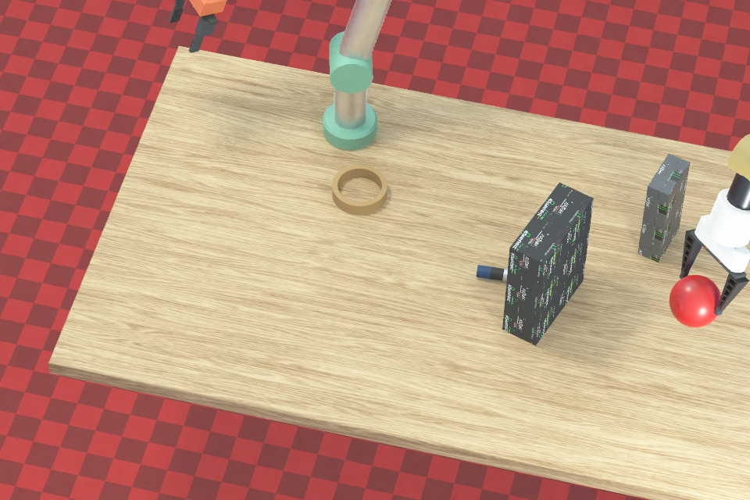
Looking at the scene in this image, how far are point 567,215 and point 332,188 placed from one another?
47.4 cm

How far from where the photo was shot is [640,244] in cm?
431.9

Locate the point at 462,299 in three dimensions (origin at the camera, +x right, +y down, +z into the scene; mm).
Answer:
(146, 82, 4271)

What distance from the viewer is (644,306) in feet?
14.003

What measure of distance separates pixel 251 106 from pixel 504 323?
0.655 meters

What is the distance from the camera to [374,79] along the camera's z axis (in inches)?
230.91

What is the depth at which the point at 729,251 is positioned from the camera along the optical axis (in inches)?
147.23

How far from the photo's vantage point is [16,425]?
17.166 feet

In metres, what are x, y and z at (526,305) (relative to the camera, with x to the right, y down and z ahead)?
(0.244, 0.090, 4.150)

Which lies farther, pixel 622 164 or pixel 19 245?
pixel 19 245

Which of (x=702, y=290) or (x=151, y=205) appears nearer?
(x=702, y=290)

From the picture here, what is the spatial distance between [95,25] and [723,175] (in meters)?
1.993

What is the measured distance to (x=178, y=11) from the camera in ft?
14.135

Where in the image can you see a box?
(663,208)

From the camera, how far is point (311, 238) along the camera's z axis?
14.269 ft

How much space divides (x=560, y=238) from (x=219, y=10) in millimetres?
681

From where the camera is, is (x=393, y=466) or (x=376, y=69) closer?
(x=393, y=466)

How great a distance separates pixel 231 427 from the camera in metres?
5.238
